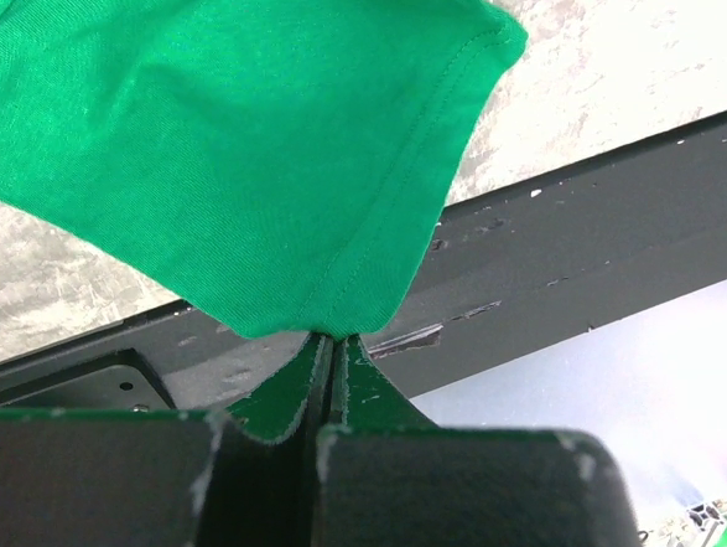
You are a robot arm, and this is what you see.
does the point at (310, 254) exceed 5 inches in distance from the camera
Yes.

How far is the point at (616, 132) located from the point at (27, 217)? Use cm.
26.2 centimeters.

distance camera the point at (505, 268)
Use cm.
26.2 centimeters.

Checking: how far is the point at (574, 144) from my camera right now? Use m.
0.230 meters.

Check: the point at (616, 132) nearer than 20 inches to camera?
Yes.

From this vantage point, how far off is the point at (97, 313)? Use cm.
22.2 centimeters.

